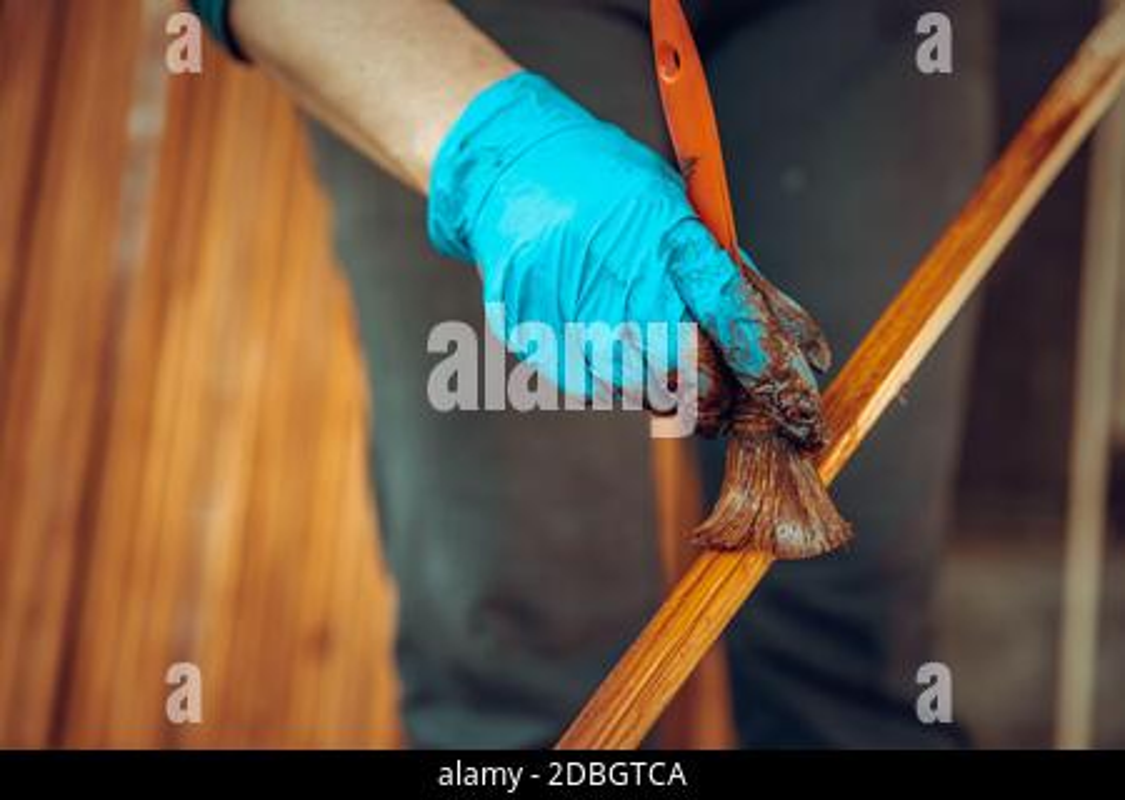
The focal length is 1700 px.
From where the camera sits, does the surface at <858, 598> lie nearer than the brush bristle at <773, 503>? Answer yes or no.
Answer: No.
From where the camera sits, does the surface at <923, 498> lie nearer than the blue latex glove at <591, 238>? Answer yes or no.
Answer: No.
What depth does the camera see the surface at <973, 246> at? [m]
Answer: I'd say 0.722 meters.
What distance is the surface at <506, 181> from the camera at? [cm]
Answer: Maybe 70.4 centimeters.
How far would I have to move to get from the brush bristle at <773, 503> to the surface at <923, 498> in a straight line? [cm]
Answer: Best guess: 25.5 centimeters.
